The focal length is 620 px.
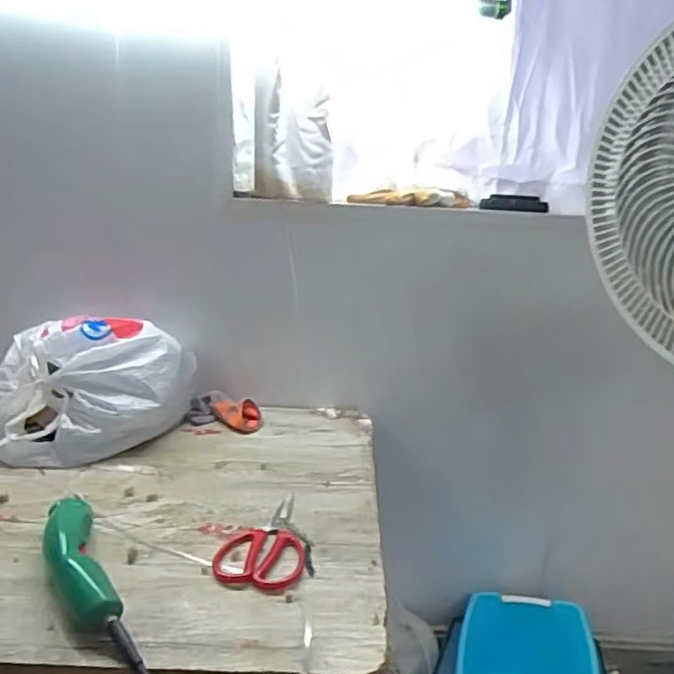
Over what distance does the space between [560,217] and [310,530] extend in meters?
0.667

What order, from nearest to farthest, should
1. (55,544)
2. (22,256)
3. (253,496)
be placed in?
(55,544) → (253,496) → (22,256)

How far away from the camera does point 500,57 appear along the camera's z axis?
1040 mm

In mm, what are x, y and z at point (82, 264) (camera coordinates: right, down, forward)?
(-623, -178, 1508)

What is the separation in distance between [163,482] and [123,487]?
5.3cm

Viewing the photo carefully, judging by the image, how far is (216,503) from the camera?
815 millimetres

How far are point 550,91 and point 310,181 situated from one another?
0.441m

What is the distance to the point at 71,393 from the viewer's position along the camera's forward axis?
36.75 inches

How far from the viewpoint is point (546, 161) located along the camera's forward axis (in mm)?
1077

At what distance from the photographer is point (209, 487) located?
2.811 feet

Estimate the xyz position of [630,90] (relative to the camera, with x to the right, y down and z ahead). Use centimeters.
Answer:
(30.0, -25.2, 63.0)

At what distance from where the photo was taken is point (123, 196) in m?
1.325

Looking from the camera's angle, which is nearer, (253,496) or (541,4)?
(253,496)

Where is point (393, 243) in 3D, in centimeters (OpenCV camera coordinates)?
(10.1, -16.7, 110.2)

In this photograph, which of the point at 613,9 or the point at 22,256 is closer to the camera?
the point at 613,9

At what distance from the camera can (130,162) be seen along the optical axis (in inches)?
48.90

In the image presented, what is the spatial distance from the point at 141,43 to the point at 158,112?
113 millimetres

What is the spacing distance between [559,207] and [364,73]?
1.354 ft

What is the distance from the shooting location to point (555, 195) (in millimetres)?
1085

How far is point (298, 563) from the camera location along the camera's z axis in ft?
2.274

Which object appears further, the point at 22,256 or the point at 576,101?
the point at 22,256

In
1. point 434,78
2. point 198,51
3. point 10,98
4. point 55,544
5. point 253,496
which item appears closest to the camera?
point 55,544

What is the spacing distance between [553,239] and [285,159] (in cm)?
47.3
